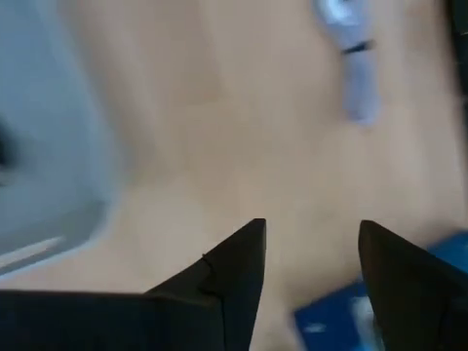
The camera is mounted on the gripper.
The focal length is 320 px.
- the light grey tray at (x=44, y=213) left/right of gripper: left
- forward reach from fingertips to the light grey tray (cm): 9
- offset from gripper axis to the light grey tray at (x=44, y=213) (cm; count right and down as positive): [-17, 4]
